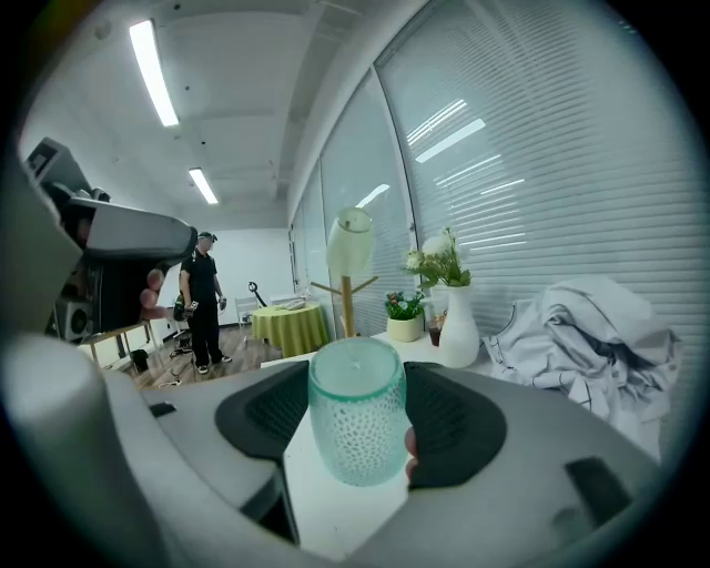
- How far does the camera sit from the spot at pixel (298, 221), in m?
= 2.796
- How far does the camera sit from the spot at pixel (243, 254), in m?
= 3.592
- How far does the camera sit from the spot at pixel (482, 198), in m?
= 0.402
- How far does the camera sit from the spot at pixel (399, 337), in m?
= 0.579
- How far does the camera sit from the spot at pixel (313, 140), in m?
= 1.650
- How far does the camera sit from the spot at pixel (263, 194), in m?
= 3.666
